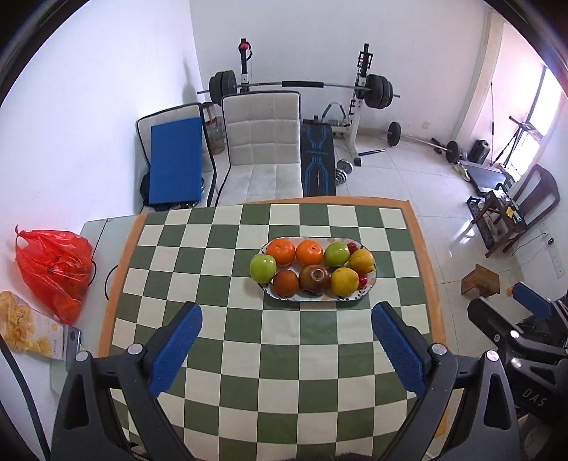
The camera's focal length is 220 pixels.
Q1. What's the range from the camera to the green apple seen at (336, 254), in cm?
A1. 46.9 cm

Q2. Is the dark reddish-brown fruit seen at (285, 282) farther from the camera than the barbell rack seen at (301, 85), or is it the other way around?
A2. the barbell rack

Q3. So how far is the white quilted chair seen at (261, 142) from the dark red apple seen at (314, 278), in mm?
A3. 909 mm

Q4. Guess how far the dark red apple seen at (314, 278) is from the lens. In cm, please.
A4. 42.8 cm

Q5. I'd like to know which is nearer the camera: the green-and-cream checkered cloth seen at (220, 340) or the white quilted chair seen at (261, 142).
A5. the green-and-cream checkered cloth

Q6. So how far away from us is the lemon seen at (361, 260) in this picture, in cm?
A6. 44.8 cm

